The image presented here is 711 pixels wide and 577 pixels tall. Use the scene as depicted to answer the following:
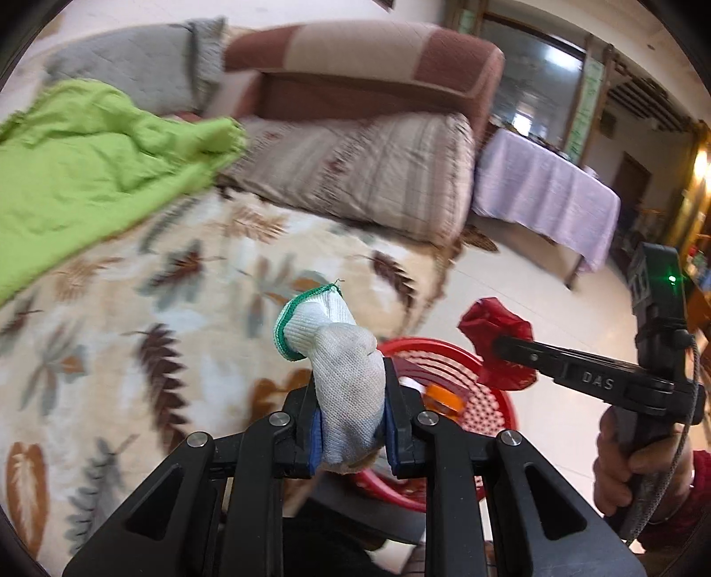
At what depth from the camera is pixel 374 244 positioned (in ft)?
1.570

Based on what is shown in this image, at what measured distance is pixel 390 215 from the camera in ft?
1.579

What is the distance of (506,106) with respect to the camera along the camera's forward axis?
7.391 feet

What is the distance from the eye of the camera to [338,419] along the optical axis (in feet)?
0.266

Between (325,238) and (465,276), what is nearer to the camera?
(325,238)

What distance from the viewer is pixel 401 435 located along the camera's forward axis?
0.070 m

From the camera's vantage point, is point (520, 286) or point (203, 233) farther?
point (520, 286)

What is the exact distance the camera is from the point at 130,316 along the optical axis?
0.866ft

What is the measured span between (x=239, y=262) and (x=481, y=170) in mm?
1598

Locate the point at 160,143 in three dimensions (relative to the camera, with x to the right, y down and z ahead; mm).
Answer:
(-461, -361, 450)

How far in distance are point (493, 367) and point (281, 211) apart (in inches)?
19.49

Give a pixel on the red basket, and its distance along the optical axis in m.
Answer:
(489, 409), 0.285 m

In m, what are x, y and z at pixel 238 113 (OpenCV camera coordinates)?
(-0.378, -0.598, 0.691)

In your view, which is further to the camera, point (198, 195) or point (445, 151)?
point (198, 195)

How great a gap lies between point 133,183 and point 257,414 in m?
0.604

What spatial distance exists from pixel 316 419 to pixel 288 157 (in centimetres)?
63.1

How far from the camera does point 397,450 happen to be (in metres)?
0.066

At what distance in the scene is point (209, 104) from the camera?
684 millimetres
